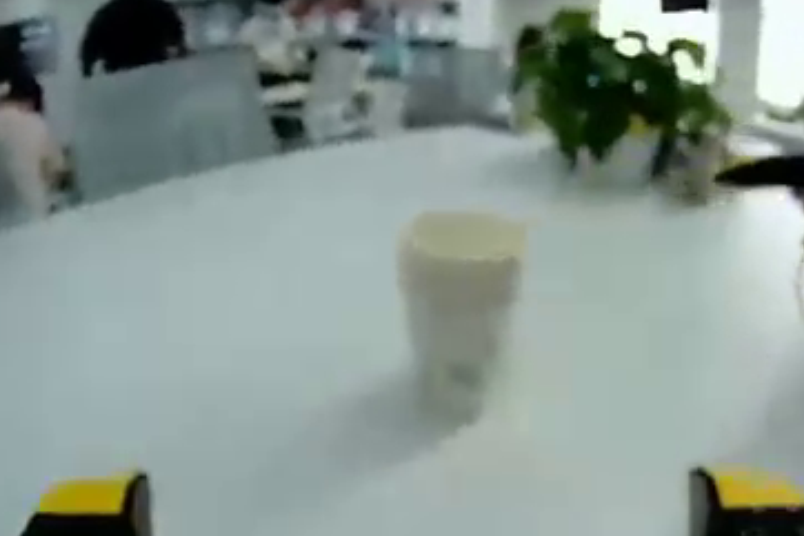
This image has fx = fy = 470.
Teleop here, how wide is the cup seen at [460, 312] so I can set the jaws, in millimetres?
55
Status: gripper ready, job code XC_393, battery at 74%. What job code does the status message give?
XC_393
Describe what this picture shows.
A pale cup stands on a white table in an office-like room, with a green leafy plant behind it and yellow and black gripper tips at the bottom corners.
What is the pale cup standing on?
A white table
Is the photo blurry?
Yes, the photo is blurry.
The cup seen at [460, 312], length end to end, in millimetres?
128
